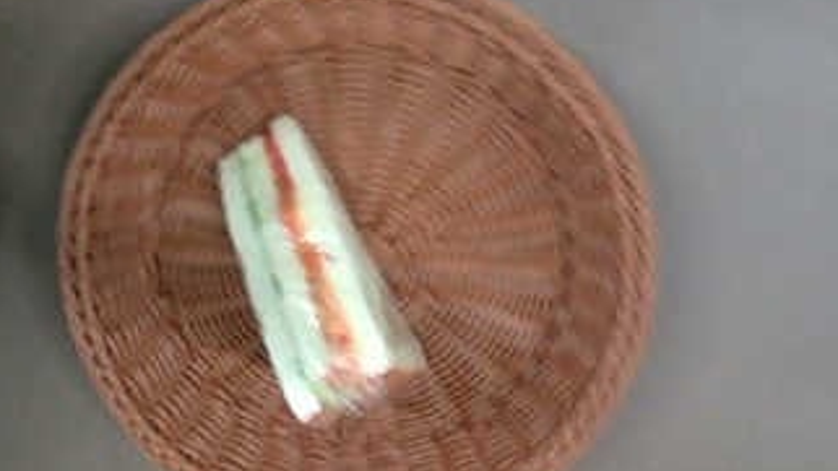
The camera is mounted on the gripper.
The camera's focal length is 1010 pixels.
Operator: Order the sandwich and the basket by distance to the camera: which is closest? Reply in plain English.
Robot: The sandwich is in front.
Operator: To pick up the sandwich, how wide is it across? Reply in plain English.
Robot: I'd estimate 0.058 meters.
